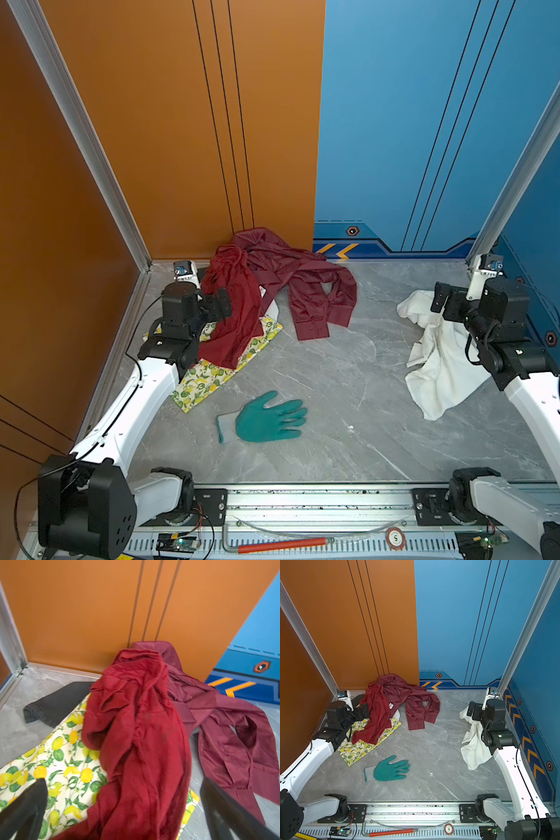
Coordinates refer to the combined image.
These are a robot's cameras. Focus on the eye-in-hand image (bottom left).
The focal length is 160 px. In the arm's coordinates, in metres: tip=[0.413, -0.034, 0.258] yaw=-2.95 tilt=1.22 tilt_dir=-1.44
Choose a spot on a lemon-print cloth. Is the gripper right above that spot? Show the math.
Lemon-print cloth: at (51, 766)
Going straight down, the gripper lands at: (104, 826)
Gap right in the picture ≈ -0.100 m
Gap up in the picture ≈ 0.080 m
Picture right, in the arm's axes = (cos(yaw), sin(yaw)) = (cos(-2.95), sin(-2.95)) = (-0.982, -0.190)
Picture up, in the arm's axes = (-sin(yaw), cos(yaw)) = (0.190, -0.982)
Move = gap right * picture right + gap up * picture up = -0.100 * (-0.982, -0.190) + 0.080 * (0.190, -0.982) = (0.113, -0.060) m
New position = tip + move = (0.413, -0.034) + (0.113, -0.060) = (0.526, -0.094) m
Distance to move = sqrt(0.113^2 + (-0.060)^2) = 0.128 m
Lined up (within 0.02 m)? 0.128 >= 0.02, so no
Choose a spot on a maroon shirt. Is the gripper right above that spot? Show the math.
Maroon shirt: at (228, 734)
Going straight down, the gripper lands at: (104, 826)
Gap right in the picture ≈ 0.299 m
Gap up in the picture ≈ 0.176 m
Picture right, in the arm's axes = (cos(yaw), sin(yaw)) = (cos(-2.95), sin(-2.95)) = (-0.982, -0.190)
Picture up, in the arm's axes = (-sin(yaw), cos(yaw)) = (0.190, -0.982)
Move = gap right * picture right + gap up * picture up = 0.299 * (-0.982, -0.190) + 0.176 * (0.190, -0.982) = (-0.260, -0.230) m
New position = tip + move = (0.413, -0.034) + (-0.260, -0.230) = (0.153, -0.264) m
Distance to move = sqrt((-0.260)^2 + (-0.230)^2) = 0.347 m
Lined up (within 0.02 m)? 0.347 >= 0.02, so no
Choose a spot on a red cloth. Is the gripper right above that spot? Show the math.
Red cloth: at (139, 729)
Going straight down, the gripper lands at: (104, 826)
Gap right in the picture ≈ 0.040 m
Gap up in the picture ≈ 0.106 m
Picture right, in the arm's axes = (cos(yaw), sin(yaw)) = (cos(-2.95), sin(-2.95)) = (-0.982, -0.190)
Picture up, in the arm's axes = (-sin(yaw), cos(yaw)) = (0.190, -0.982)
Move = gap right * picture right + gap up * picture up = 0.040 * (-0.982, -0.190) + 0.106 * (0.190, -0.982) = (-0.019, -0.112) m
New position = tip + move = (0.413, -0.034) + (-0.019, -0.112) = (0.394, -0.146) m
Distance to move = sqrt((-0.019)^2 + (-0.112)^2) = 0.114 m
Lined up (within 0.02 m)? 0.114 >= 0.02, so no
